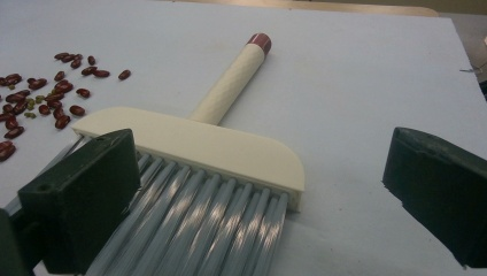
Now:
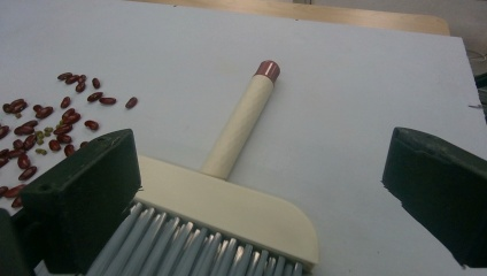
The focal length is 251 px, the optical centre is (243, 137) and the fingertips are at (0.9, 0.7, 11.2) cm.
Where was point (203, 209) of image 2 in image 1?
[187, 148]
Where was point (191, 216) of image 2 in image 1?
[174, 154]
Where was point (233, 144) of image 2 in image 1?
[222, 98]
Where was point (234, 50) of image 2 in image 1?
[228, 32]
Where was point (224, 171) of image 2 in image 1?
[212, 122]
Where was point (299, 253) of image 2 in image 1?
[284, 182]
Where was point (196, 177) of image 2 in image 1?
[183, 122]
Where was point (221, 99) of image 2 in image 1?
[213, 69]
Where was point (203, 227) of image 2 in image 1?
[185, 165]
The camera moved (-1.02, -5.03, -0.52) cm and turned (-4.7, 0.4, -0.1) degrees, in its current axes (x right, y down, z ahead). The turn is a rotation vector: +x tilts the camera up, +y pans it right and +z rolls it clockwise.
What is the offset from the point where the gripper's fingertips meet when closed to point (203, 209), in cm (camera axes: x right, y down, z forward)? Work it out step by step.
Same point in image 1: (187, 148)
Lens distortion: small
Without the rotation = (187, 148) rotated by (4.7, -0.4, 0.1) degrees = (185, 127)
Disparity in y = 127 − 209 = -82 px
Pixels from centre = 127 − 137 = -10 px
Depth = (focal length × move down − pixels from centre × move ahead) / disparity = (251 × (-5.03) − (-10) × (-0.52)) / (-82) = (-1262.53 − 5.2) / (-82) = -1267.73 / (-82) = 15.5 cm
Right of the camera = (x − centre x) × depth / focal length = (203 − 243) × 15.5 / 251 = -2.5 cm
Down from the camera = (y − centre y) × depth / focal length = (209 − 137) × 15.5 / 251 = 4.4 cm
From the fingertips = (right, down, depth) − fingertips = (-2.5, 4.4, 15.5) − (0.9, 0.7, 11.2) = (-3.4, 3.7, 4.3) cm
If I closed now, would that point be between the fingertips? no
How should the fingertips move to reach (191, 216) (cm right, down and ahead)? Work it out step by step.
Same point in image 1: (174, 154)
Lens distortion: small
Without the rotation = (174, 154) rotated by (4.7, -0.4, 0.1) degrees = (172, 133)
Disparity in y = 133 − 216 = -83 px
Pixels from centre = 133 − 137 = -4 px
Depth = (focal length × move down − pixels from centre × move ahead) / disparity = (251 × (-5.03) − (-4) × (-0.52)) / (-83) = (-1262.53 − 2.08) / (-83) = -1264.61 / (-83) = 15.2 cm
Right of the camera = (x − centre x) × depth / focal length = (191 − 243) × 15.2 / 251 = -3.1 cm
Down from the camera = (y − centre y) × depth / focal length = (216 − 137) × 15.2 / 251 = 4.8 cm
From the fingertips = (right, down, depth) − fingertips = (-3.1, 4.8, 15.2) − (0.9, 0.7, 11.2) = (-4.0, 4.1, 4.0) cm
If I closed now, would that point be between the fingertips? no
